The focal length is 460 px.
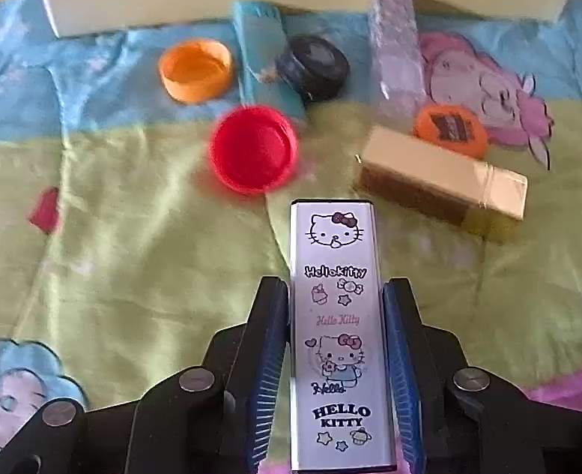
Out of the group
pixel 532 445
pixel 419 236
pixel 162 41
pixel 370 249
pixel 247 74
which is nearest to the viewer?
pixel 532 445

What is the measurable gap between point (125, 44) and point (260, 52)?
0.070 m

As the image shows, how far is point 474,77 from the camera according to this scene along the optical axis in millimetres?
198

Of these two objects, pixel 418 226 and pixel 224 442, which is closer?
pixel 224 442

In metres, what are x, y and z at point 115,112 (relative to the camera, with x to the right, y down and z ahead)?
(-0.074, -0.049, 0.177)

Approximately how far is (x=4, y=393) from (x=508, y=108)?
231 millimetres

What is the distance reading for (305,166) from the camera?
0.550ft

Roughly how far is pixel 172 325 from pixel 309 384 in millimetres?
48

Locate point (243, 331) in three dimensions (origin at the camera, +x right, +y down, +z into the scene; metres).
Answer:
(-0.011, 0.022, 0.105)

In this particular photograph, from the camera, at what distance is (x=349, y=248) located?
0.129 m

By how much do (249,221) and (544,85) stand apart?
16.3cm

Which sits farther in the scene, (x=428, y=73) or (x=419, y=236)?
(x=428, y=73)

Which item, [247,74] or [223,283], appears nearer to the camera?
[223,283]

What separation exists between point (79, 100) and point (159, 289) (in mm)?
97

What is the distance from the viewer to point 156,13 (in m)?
0.201

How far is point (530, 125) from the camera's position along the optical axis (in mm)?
184

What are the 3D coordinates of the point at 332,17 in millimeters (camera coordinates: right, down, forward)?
(20, -110, 215)

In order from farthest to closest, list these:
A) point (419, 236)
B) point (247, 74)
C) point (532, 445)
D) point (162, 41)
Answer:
point (162, 41) > point (247, 74) > point (419, 236) > point (532, 445)

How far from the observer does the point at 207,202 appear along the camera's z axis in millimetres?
158

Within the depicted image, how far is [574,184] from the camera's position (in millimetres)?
169

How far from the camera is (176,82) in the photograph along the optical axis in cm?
18.0

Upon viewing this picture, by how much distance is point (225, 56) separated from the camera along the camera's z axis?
0.605ft

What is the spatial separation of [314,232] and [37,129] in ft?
0.423
